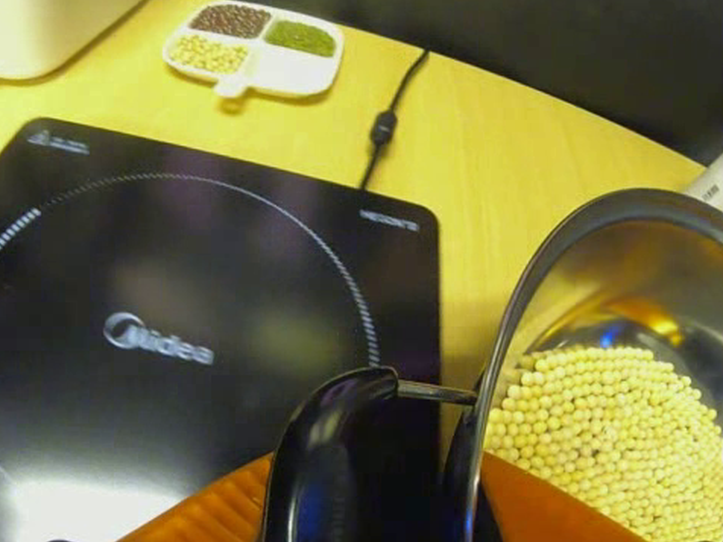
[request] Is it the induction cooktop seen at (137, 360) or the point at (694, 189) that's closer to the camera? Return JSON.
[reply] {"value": "induction cooktop seen at (137, 360)"}
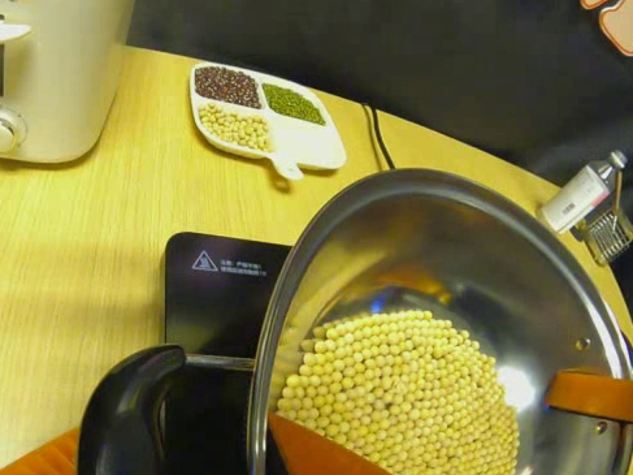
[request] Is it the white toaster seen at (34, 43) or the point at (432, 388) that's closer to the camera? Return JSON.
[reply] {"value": "white toaster seen at (34, 43)"}
